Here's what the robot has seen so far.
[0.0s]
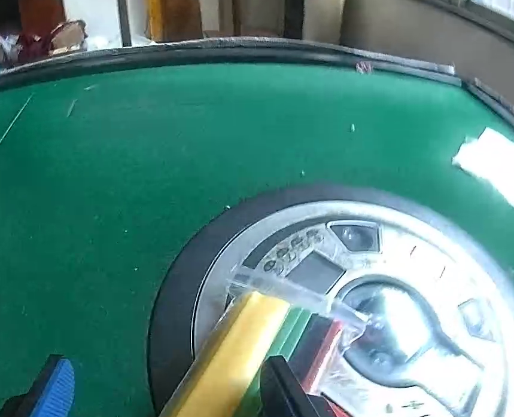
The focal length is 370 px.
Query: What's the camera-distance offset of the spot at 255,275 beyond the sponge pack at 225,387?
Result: 2.6 inches
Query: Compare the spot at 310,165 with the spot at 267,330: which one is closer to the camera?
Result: the spot at 267,330
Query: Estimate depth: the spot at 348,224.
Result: 8.8 inches
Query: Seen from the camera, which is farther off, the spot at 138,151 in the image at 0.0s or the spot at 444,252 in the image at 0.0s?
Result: the spot at 138,151 in the image at 0.0s
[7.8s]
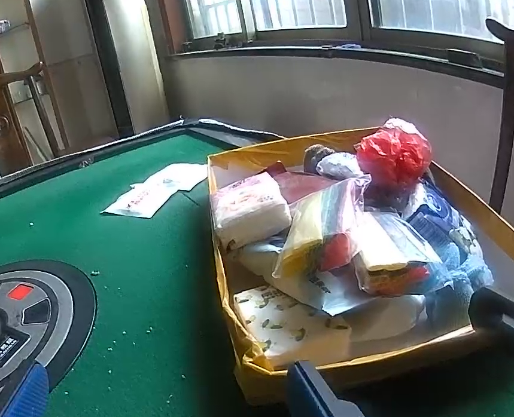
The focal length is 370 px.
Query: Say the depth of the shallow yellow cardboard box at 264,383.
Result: 6.6 inches
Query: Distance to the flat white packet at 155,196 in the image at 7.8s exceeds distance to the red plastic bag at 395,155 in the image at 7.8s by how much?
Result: 7.0 inches
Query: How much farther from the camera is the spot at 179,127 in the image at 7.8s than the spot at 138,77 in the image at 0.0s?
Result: 13.3 inches
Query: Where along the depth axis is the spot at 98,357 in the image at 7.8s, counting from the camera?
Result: 8.9 inches
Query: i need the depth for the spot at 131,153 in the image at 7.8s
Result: 25.8 inches
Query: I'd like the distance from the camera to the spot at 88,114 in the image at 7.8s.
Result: 86.0 inches
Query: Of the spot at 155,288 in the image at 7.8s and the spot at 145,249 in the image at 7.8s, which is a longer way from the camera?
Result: the spot at 145,249 in the image at 7.8s
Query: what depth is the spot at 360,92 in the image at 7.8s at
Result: 45.5 inches
